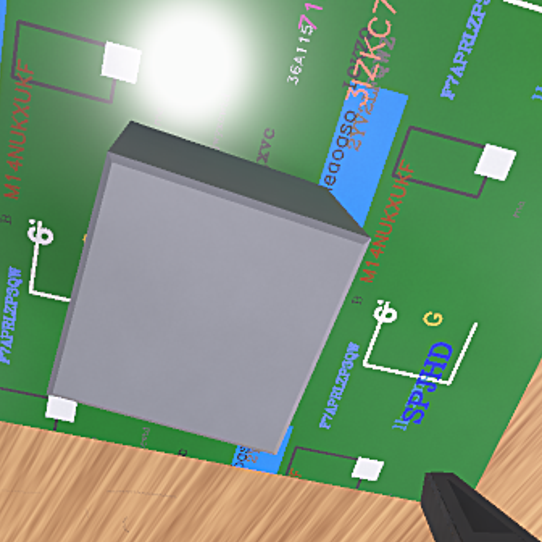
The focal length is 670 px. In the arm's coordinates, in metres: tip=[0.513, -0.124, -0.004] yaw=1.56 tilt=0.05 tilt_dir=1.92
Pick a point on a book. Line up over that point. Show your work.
Book: at (7, 107)
Where the gripper would land: (171, 401)
Error right in the picture ≈ -0.041 m
Error up in the picture ≈ 0.055 m
Picture right, in the arm's axes = (cos(yaw), sin(yaw)) = (cos(1.56), sin(1.56)) = (0.011, 1.000)
Picture up, in the arm's axes = (-sin(yaw), cos(yaw)) = (-1.000, 0.011)
Move = error right × picture right + error up × picture up = -0.041 × (0.011, 1.000) + 0.055 × (-1.000, 0.011) = (-0.055, -0.040) m
Goal = tip + move = (0.513, -0.124) + (-0.055, -0.040) = (0.458, -0.164) m
Distance to move = √((-0.055)² + (-0.040)²) = 0.068 m
Already lined up (within 0.02 m)? 0.068 ≥ 0.02, so no
